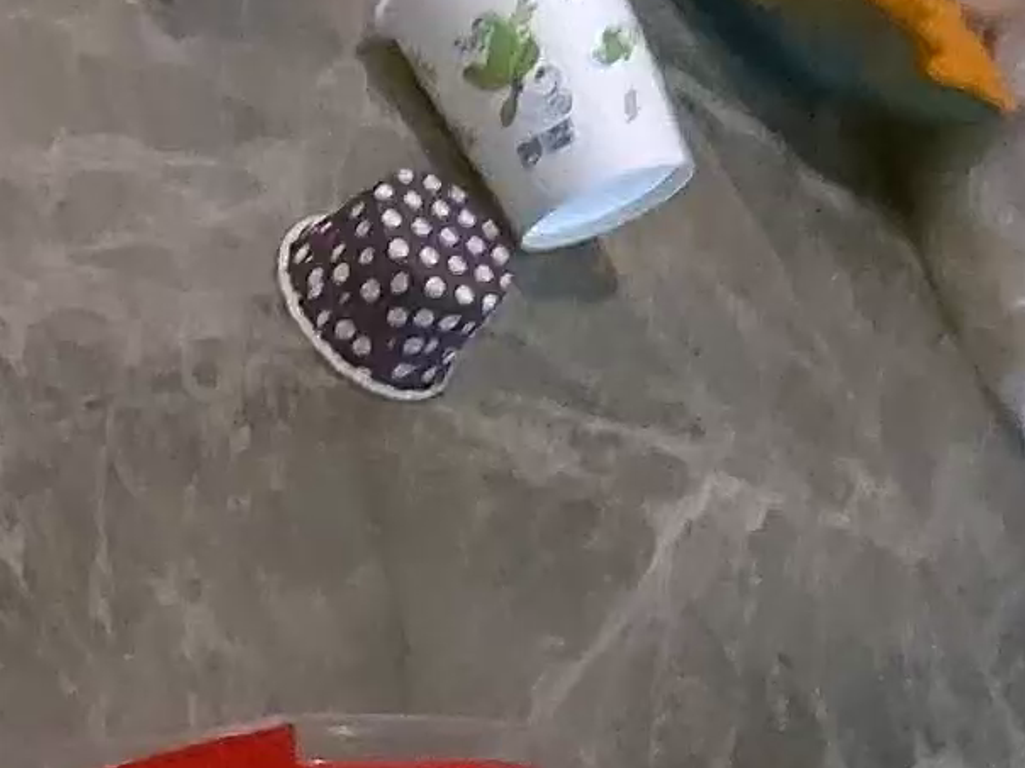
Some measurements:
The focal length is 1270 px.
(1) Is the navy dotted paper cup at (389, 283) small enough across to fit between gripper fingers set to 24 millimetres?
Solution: no
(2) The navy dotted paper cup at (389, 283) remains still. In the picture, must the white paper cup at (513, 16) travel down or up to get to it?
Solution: down
